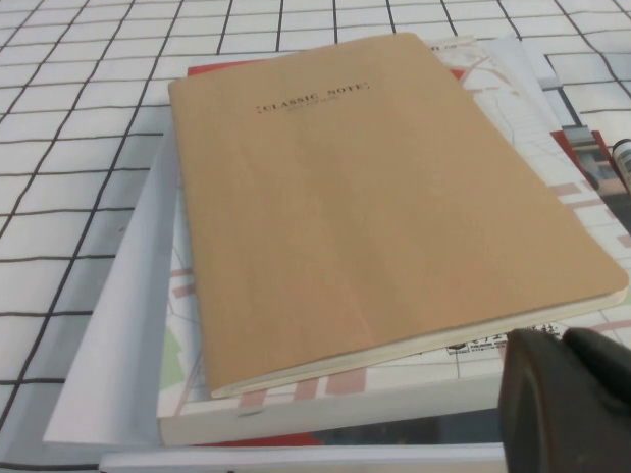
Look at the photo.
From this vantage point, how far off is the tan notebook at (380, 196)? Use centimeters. 28.1 cm
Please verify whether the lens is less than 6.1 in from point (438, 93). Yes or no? no
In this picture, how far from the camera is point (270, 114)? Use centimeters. 34.5 cm
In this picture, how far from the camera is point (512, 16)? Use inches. 21.2 in
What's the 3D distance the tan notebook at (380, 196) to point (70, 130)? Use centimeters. 27.2 cm
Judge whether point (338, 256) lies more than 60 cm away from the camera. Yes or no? no
